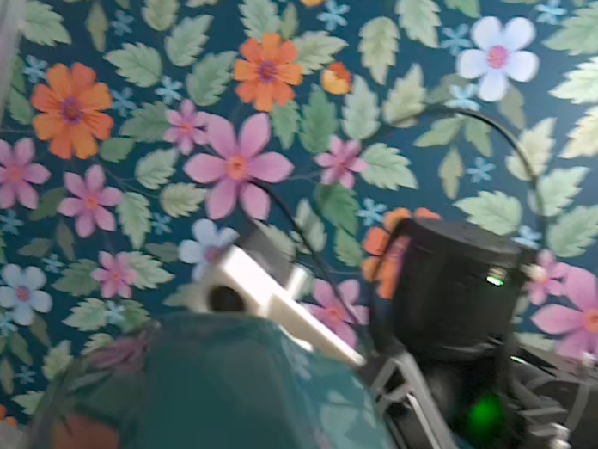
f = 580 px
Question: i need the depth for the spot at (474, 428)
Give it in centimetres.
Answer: Close to 35.4 centimetres.

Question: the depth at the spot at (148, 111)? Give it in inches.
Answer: 31.8 inches or so.

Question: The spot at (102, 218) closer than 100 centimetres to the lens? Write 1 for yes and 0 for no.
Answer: 1

